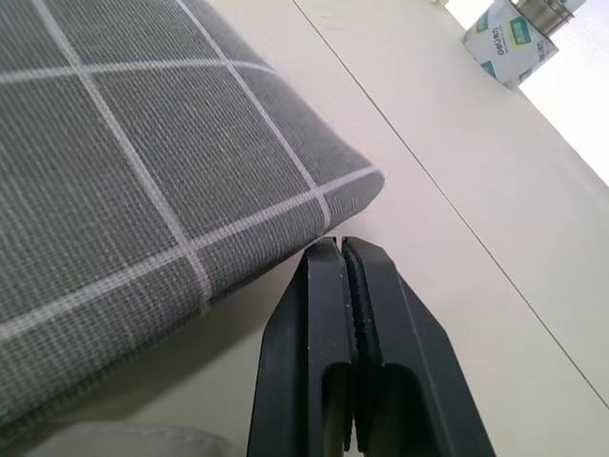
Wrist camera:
Check if point x=203, y=69 is closer to camera than point x=87, y=367. Yes or no?
Answer: no
how far away is point x=60, y=280 from the camera in this shot
Report lengths in centimeters. Number only.
Answer: 6.2
What's the depth to point x=159, y=52, in centimeters? Number only.
Answer: 9.6
Determine the distance from point x=112, y=123 to point x=87, y=367. Report lengths in centimeters. Number only.
Answer: 4.9
Camera distance of point x=175, y=429, in centimeters? Number only.
Answer: 7.7
At what distance from the camera does point x=112, y=123 appear, in centimeters? Number only.
Answer: 7.9
